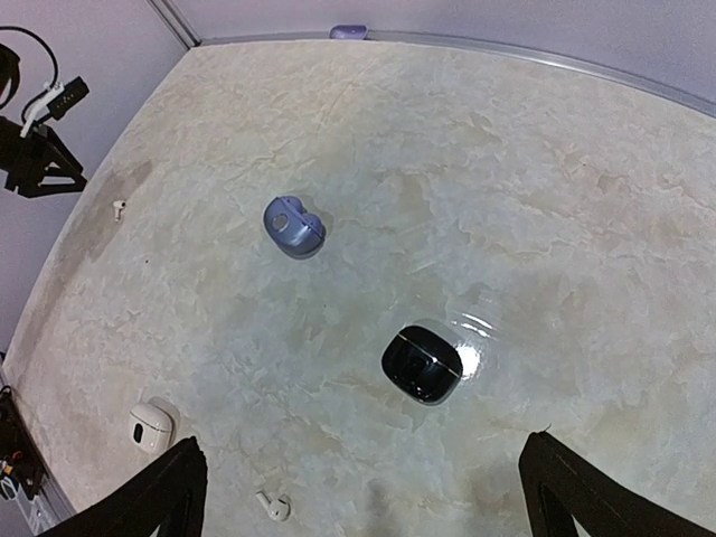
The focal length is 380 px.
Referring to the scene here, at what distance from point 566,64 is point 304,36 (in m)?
0.378

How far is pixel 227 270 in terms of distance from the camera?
14.19 inches

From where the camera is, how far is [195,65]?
57.4cm

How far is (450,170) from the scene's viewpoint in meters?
0.327

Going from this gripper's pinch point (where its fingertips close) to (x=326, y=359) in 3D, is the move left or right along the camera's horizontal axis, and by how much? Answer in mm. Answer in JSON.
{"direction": "left", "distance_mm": 28}

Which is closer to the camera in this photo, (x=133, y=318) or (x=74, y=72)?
(x=133, y=318)

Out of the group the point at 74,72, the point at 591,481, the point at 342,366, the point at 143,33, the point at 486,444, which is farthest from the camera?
the point at 143,33

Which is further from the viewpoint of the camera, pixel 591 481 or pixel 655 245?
pixel 655 245

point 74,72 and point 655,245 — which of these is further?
point 74,72

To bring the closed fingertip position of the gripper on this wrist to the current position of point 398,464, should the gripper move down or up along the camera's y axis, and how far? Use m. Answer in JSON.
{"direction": "down", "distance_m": 0.089}

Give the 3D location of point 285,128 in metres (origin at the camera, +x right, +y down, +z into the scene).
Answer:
(-0.085, -0.160, 0.416)

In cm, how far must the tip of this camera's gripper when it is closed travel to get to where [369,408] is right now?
18.5

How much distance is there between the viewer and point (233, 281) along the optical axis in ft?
1.158

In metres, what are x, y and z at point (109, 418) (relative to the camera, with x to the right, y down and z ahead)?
(-0.279, 0.169, 0.339)

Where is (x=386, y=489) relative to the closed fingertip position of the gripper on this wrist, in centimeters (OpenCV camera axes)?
(1.8, 10.7, 14.9)

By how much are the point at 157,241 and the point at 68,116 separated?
36.8 centimetres

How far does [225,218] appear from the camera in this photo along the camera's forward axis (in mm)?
389

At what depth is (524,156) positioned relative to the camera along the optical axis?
1.019ft

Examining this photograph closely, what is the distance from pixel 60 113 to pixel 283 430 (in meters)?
0.411

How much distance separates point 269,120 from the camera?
1.417 feet

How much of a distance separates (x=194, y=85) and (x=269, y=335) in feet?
1.513

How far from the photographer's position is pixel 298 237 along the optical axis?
12.56 inches

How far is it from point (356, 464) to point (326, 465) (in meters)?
0.024

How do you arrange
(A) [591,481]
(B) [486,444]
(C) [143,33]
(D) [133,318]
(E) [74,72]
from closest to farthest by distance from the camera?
(A) [591,481]
(B) [486,444]
(D) [133,318]
(E) [74,72]
(C) [143,33]

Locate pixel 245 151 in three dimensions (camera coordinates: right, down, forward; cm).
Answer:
(-13.4, -13.5, 42.2)

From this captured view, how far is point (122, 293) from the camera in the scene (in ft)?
1.320

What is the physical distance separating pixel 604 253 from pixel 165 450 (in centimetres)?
42.5
